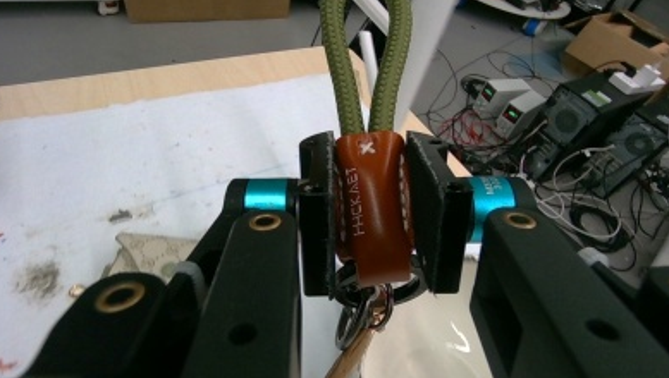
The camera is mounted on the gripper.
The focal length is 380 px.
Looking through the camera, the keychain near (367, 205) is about 10.3 cm away.
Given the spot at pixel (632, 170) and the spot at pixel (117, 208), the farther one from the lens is the spot at pixel (632, 170).
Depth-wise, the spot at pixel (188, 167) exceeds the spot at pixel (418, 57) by 16.6 cm.
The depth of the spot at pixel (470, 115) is 161.9 cm.
